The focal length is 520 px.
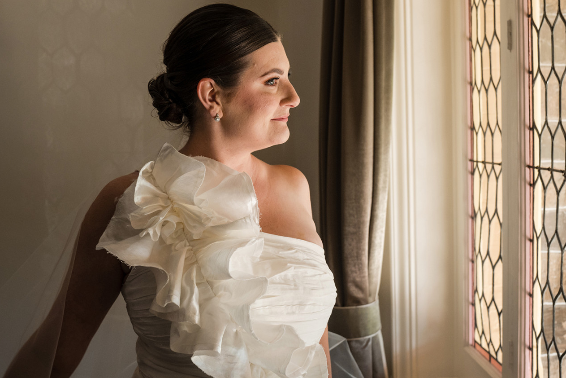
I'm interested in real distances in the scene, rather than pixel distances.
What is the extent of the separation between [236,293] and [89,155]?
1.78m

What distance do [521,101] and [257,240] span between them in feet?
3.03

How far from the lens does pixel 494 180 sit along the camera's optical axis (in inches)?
62.6

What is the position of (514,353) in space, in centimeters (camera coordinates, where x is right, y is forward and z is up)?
(65, 148, -46)

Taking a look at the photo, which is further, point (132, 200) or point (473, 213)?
point (473, 213)

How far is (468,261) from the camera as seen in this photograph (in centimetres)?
177

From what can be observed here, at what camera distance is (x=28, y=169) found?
2.31 meters

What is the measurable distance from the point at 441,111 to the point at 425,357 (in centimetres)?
86

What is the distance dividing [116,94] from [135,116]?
0.13 metres

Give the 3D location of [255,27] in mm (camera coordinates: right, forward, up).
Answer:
(-57, 1072, 336)

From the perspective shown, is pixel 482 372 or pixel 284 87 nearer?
pixel 284 87

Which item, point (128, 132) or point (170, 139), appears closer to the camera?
point (170, 139)

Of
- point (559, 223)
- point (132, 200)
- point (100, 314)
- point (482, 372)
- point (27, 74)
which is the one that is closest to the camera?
point (132, 200)

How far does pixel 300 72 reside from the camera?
8.16 feet

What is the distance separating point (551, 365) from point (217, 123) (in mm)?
1031

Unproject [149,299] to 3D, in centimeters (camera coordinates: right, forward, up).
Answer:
(-24, 95, -20)

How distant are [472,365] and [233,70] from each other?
1.30 meters

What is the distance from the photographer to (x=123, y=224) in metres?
0.83

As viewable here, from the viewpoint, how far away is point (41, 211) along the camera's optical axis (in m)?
2.33

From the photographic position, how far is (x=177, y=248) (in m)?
0.83

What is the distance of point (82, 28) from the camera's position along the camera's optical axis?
231 centimetres

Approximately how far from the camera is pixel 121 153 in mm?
2403

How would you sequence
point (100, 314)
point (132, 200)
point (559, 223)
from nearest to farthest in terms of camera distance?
1. point (132, 200)
2. point (100, 314)
3. point (559, 223)
